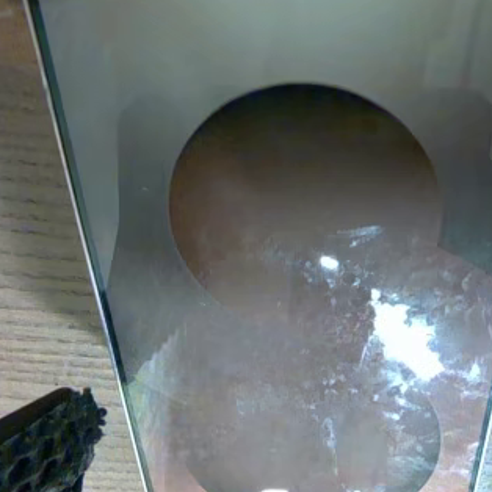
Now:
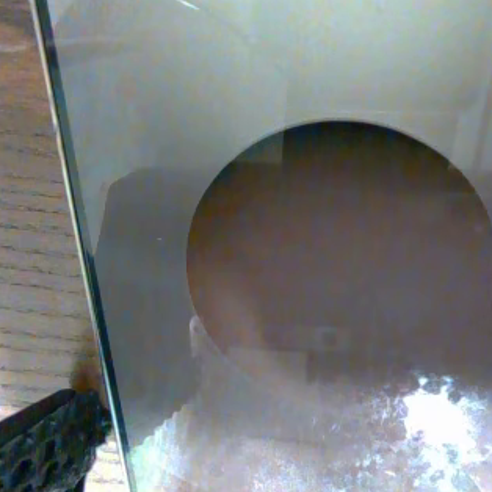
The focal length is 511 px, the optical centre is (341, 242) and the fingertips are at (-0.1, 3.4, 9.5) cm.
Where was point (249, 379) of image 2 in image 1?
[229, 312]
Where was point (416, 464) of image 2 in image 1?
[375, 382]
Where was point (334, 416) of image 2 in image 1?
[303, 342]
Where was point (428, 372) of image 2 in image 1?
[383, 302]
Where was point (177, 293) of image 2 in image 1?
[163, 238]
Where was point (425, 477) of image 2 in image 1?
[383, 392]
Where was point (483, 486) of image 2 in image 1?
[432, 399]
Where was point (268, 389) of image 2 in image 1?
[245, 319]
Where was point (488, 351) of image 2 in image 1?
[435, 284]
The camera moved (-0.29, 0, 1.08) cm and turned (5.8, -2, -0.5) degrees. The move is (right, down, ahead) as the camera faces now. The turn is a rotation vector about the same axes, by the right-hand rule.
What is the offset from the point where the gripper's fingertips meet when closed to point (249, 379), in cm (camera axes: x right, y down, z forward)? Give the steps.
Match in image 1: (229, 312)
Lens distortion: small, but the shift is too small to rely on once the turn is undone
Depth by eye ≈ 8.1 cm
Right of the camera = (x − centre x) × depth ÷ focal length = (249 − 341) × 8.1 ÷ 511 = -1.5 cm
Down from the camera = (y − centre y) × depth ÷ focal length = (379 − 242) × 8.1 ÷ 511 = 2.2 cm
Offset = (right, down, depth) − fingertips = (-1.5, 2.2, 8.1) − (-0.1, 3.4, 9.5) = (-1.4, -1.2, -1.4) cm
If I closed now, would that point be between the fingertips? maybe
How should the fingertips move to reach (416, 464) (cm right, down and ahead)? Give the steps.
Match in image 1: (375, 382)
Lens distortion: small
With the camera's turn undone = (375, 382) rotated by (-5.8, 2, 0.5) degrees = (393, 440)
Shift in y = 440 − 464 = -24 px
Pixels from centre = 440 − 242 = 198 px
Depth = (focal length × move down − pixels from centre × move ahead) ÷ shift = (511 × 0 − 198 × 1.08) ÷ (-24) = (0 − 213.84) ÷ (-24) = -213.84 ÷ (-24) = 8.9 cm
Right of the camera = (x − centre x) × depth ÷ focal length = (416 − 341) × 8.9 ÷ 511 = 1.3 cm
Down from the camera = (y − centre y) × depth ÷ focal length = (464 − 242) × 8.9 ÷ 511 = 3.9 cm
Offset = (right, down, depth) − fingertips = (1.3, 3.9, 8.9) − (-0.1, 3.4, 9.5) = (1.4, 0.5, -0.6) cm
If I closed now, would that point be between the fingertips? yes
